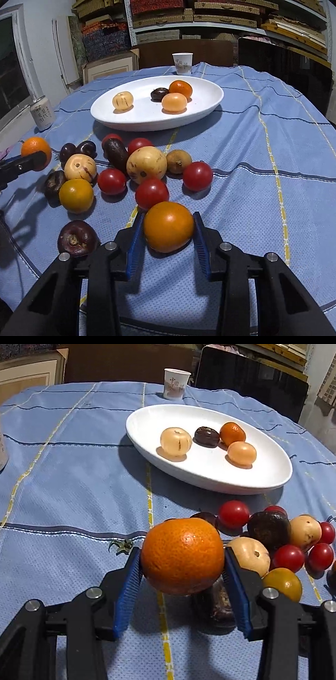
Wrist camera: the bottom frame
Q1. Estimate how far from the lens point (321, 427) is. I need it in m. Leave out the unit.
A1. 1.31

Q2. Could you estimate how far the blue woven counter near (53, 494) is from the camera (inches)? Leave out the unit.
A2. 8

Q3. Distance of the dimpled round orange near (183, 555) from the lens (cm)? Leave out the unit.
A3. 10

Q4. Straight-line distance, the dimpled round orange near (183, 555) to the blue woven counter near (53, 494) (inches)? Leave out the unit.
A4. 7

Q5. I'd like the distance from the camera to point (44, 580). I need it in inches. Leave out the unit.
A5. 5

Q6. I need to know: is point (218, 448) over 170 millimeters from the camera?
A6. Yes.

